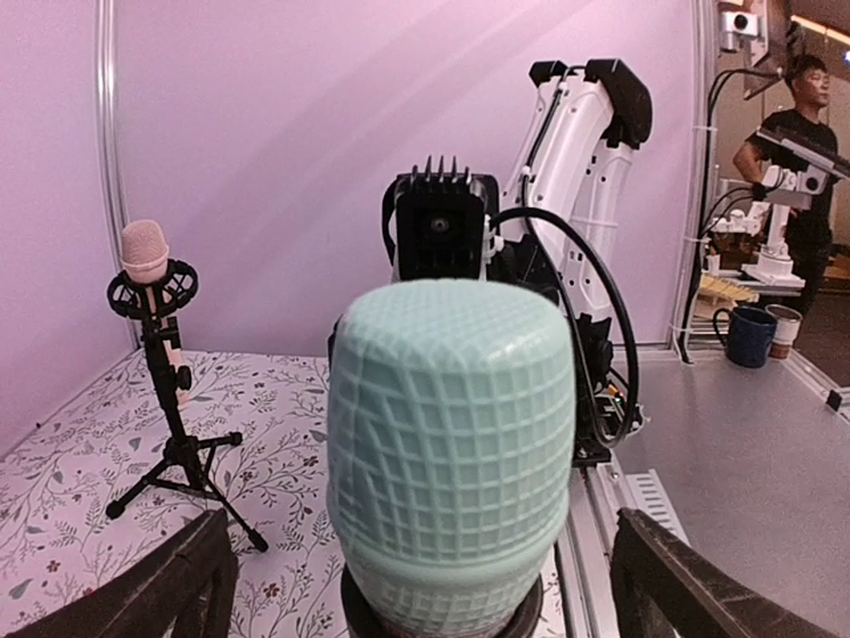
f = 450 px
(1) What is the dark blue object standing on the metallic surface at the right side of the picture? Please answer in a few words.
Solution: A mug with a handle
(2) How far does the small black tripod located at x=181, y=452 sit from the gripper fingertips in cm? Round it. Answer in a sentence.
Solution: From the fingertips, the distance to the small black tripod located at x=181, y=452 comes to 38 centimetres.
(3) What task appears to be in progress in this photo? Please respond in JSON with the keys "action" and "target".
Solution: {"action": "positioning the open gripper around an object, apparently to grasp or release it", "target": "pale green microphone-shaped object with a grid texture"}
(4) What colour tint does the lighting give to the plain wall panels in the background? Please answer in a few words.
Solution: A pinkish-purple tint
